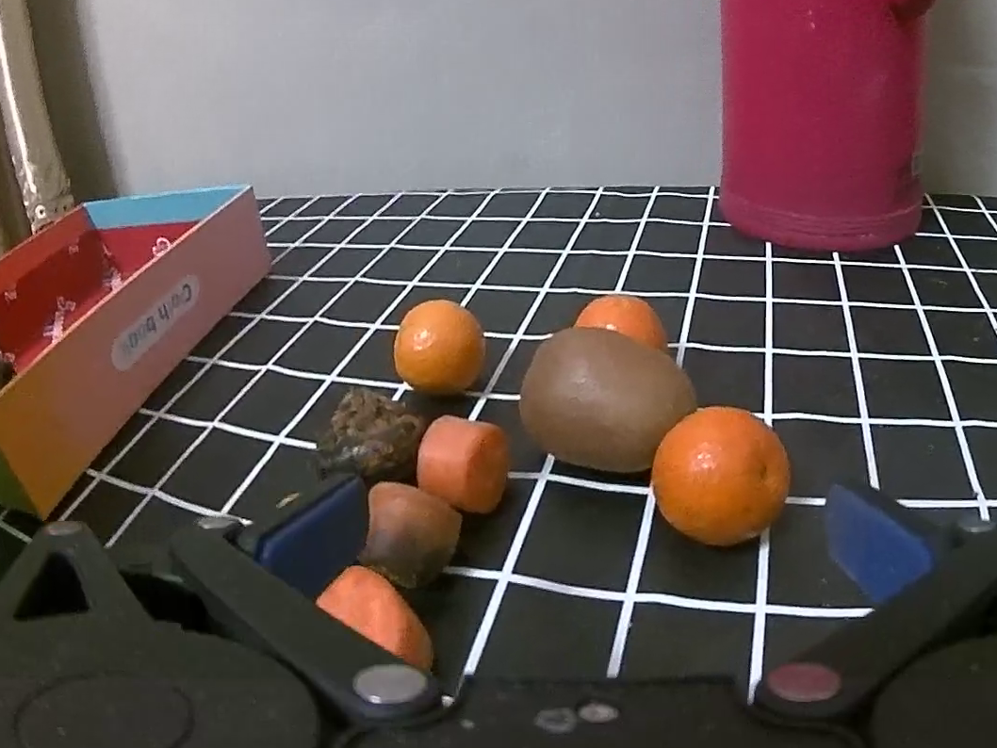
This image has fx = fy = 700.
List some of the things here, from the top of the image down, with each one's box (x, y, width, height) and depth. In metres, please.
orange fruit: [575, 295, 93, 56], 0.276 m
orange fruit: [394, 300, 91, 95], 0.273 m
brown kiwi fruit: [520, 328, 176, 145], 0.226 m
orange fruit: [651, 407, 140, 139], 0.194 m
orange carrot piece: [417, 416, 93, 97], 0.215 m
orange carrot piece: [317, 566, 116, 105], 0.167 m

